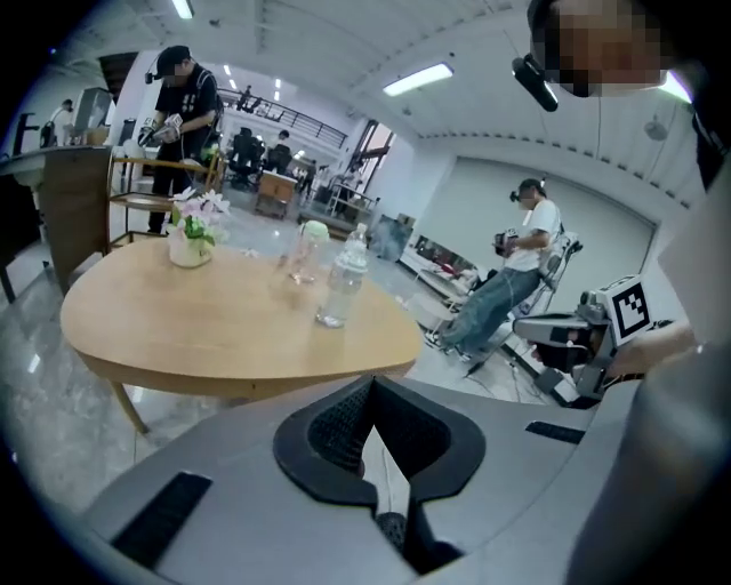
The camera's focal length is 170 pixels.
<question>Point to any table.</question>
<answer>(x=217, y=333)</answer>
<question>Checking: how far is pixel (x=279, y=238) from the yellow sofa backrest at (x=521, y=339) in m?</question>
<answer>not in this picture</answer>
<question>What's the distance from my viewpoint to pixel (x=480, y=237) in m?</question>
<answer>2.4 m</answer>
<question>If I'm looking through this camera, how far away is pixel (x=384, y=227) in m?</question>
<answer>3.2 m</answer>
